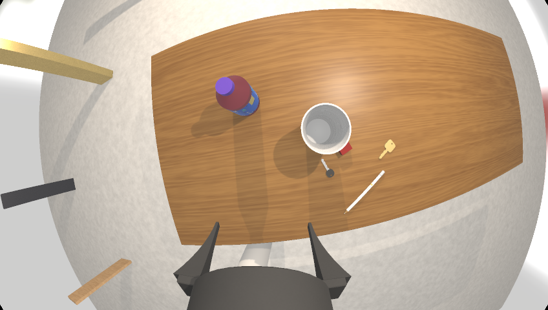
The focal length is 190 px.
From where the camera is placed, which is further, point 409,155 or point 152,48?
point 152,48

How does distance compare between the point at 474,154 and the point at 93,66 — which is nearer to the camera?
the point at 474,154

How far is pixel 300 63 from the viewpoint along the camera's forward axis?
430mm

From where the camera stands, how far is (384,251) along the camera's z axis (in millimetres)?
1242

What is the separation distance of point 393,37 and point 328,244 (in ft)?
4.331

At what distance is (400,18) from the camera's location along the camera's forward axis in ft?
1.266

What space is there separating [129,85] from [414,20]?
1.993m

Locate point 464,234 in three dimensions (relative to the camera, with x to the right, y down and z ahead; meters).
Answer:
(1.907, 0.791, 1.146)

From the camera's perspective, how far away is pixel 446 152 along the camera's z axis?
40.6 cm

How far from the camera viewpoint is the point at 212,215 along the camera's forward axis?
482 millimetres

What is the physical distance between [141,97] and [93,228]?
1.821 metres

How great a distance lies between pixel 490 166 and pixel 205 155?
3.136 feet

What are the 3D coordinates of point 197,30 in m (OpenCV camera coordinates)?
(-0.609, -0.990, 1.243)

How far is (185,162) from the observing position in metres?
0.478

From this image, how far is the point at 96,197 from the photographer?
4.889ft

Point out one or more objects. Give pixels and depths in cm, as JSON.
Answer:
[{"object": "bottle", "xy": [236, 95], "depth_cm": 32.1}, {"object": "key", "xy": [328, 170], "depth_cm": 44.2}, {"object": "cup", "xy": [326, 128], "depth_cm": 43.4}, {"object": "pencil", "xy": [365, 191], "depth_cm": 43.2}]

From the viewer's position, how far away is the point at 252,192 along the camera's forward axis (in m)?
0.466
